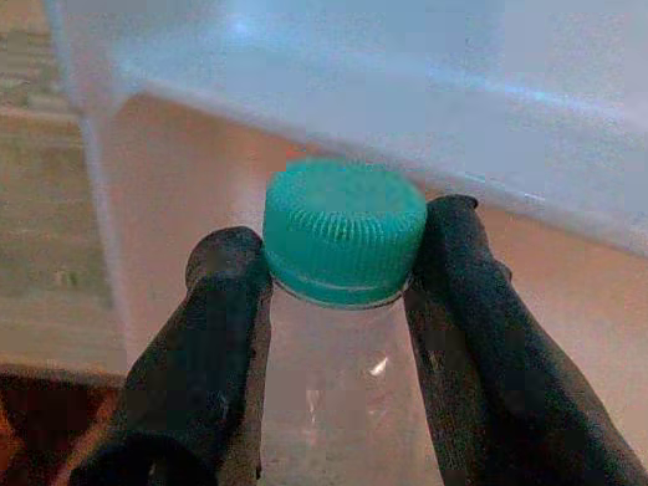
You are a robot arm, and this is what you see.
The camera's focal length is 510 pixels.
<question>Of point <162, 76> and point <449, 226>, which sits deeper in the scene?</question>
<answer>point <162, 76></answer>
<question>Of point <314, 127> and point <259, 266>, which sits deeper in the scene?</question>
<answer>point <314, 127></answer>
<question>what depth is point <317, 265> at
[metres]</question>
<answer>roughly 0.087 metres</answer>
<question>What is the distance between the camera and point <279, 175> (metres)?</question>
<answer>roughly 0.099 metres</answer>
